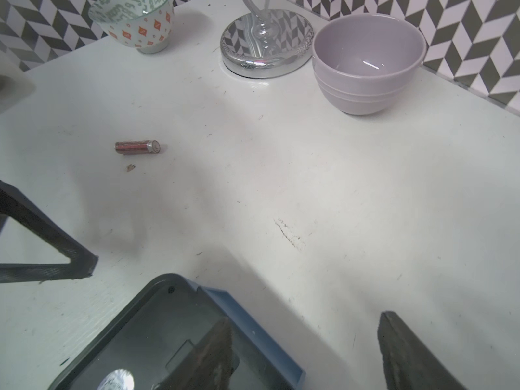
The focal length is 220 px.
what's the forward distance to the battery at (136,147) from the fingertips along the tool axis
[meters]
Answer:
0.207 meters.
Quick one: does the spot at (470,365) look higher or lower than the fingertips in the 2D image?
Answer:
Lower.
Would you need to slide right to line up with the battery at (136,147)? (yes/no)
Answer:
No.
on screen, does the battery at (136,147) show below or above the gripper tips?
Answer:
Above.
